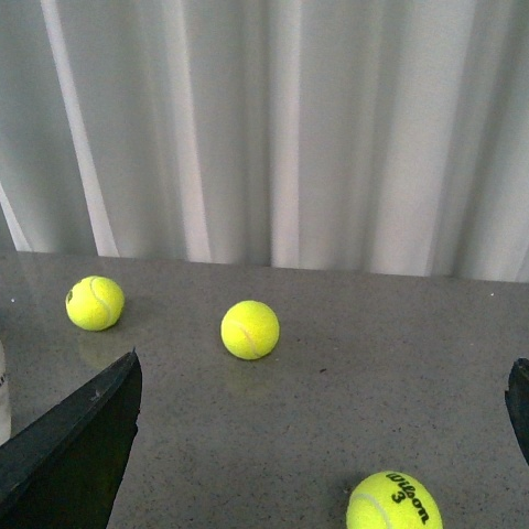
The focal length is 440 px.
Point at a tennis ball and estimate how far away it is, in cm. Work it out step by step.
Position in the image: (389, 500)
Edges: (349, 499), (433, 499)
Size in pixels = 433 - 349 = 84 px
True size: about 6.1 cm
Depth = focal length * true size / size in pixels = 440 * 6.1 / 84 = 32.0 cm
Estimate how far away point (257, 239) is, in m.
0.744
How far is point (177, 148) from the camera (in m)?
0.644
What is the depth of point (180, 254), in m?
0.767
